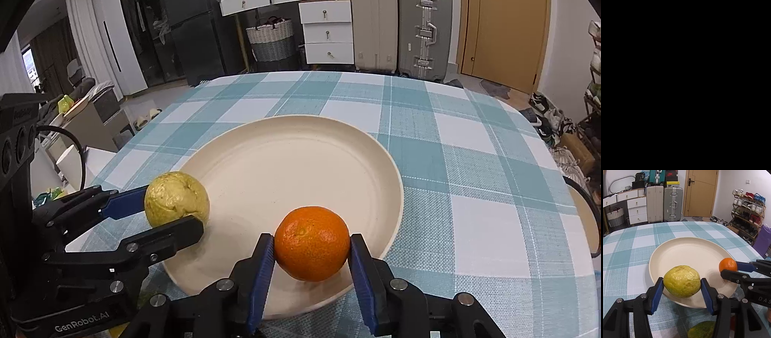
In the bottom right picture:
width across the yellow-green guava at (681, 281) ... 1.8 inches
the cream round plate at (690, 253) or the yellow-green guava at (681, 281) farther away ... the cream round plate
